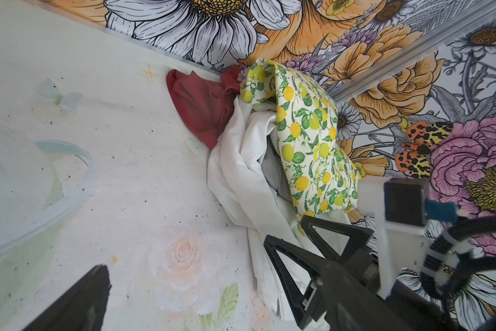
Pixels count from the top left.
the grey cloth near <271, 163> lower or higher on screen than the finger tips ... higher
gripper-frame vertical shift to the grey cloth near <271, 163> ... down by 0.100 metres
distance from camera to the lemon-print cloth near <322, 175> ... 0.405 metres
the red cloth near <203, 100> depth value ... 0.390 metres
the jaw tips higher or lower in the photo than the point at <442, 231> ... lower
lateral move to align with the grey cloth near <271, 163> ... right by 0.094 metres
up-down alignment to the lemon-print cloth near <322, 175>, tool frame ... down by 0.133 metres
